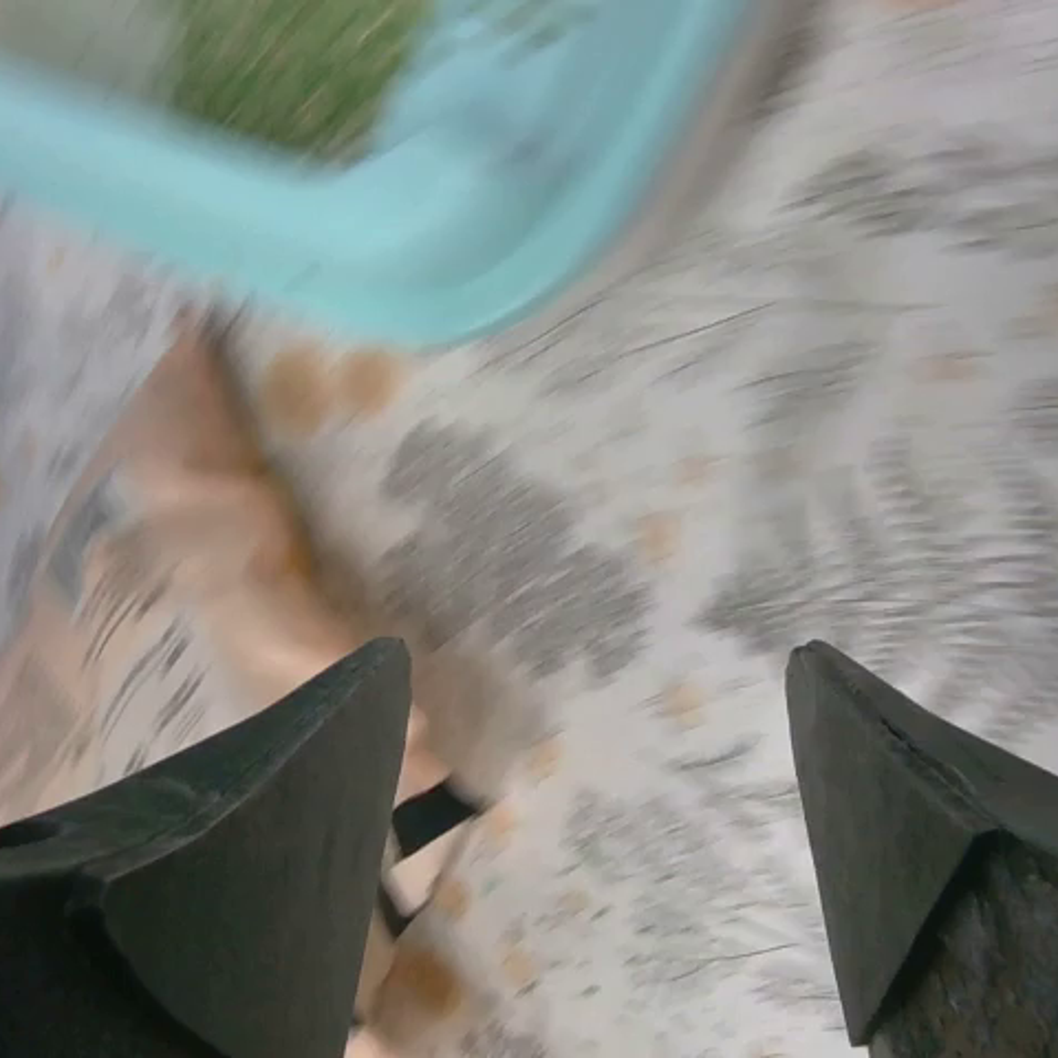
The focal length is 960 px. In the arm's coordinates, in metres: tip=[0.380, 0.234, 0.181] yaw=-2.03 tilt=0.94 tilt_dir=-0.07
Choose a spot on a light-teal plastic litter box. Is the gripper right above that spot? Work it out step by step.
Light-teal plastic litter box: pixel (419, 243)
Where the gripper would land: (854, 580)
Offset right in the picture ≈ -0.083 m
Offset up in the picture ≈ 0.091 m
Picture right, in the arm's axes = (cos(yaw), sin(yaw)) = (cos(-2.03), sin(-2.03)) = (-0.443, -0.896)
Picture up, in the arm's axes = (-sin(yaw), cos(yaw)) = (0.896, -0.443)
Move = offset right × picture right + offset up × picture up = -0.083 × (-0.443, -0.896) + 0.091 × (0.896, -0.443) = (0.118, 0.034) m
Goal = tip + move = (0.380, 0.234) + (0.118, 0.034) = (0.498, 0.268) m
Distance to move = √(0.118² + 0.034²) = 0.123 m
Lined up (within 0.02 m)? 0.123 ≥ 0.02, so no
